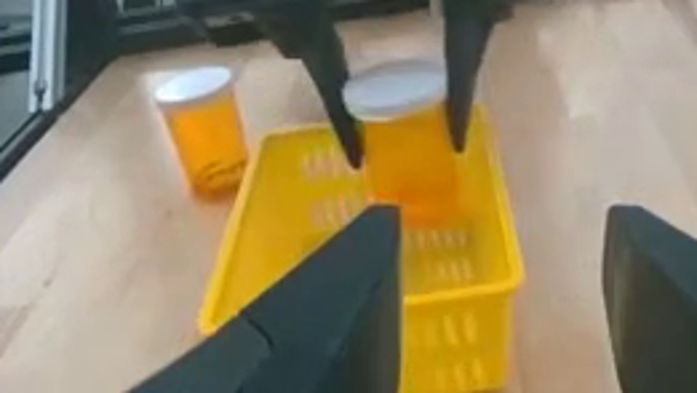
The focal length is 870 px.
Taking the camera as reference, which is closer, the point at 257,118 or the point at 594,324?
the point at 594,324

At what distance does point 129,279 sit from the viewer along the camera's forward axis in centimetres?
45.2

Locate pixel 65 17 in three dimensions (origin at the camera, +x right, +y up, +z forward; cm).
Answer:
(-23.2, 14.9, 73.0)

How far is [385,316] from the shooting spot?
0.088 meters

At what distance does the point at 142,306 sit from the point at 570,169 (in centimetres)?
22.6

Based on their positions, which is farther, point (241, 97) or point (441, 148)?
point (241, 97)

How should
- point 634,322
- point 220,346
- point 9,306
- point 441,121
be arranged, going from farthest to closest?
point 9,306
point 441,121
point 634,322
point 220,346

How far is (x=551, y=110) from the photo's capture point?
20.41 inches

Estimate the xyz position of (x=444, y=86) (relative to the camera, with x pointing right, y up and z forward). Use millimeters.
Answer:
(41, 47, 366)

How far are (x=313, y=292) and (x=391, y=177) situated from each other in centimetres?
31.4

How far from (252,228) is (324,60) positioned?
3.10 inches

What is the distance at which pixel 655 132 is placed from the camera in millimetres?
469

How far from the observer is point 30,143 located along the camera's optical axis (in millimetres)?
647

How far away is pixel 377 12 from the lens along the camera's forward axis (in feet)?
2.427

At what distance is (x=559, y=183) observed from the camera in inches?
17.55

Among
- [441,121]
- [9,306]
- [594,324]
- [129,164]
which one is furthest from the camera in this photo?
[129,164]

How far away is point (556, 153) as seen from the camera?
47.1 cm

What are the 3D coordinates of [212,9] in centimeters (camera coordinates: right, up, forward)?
(-5.9, 8.2, 38.0)

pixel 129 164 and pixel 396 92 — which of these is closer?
pixel 396 92

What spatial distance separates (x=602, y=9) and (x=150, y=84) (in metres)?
0.363

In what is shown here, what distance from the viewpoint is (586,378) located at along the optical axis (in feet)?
1.057

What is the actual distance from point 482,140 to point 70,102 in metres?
0.434

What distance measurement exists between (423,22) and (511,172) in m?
0.273
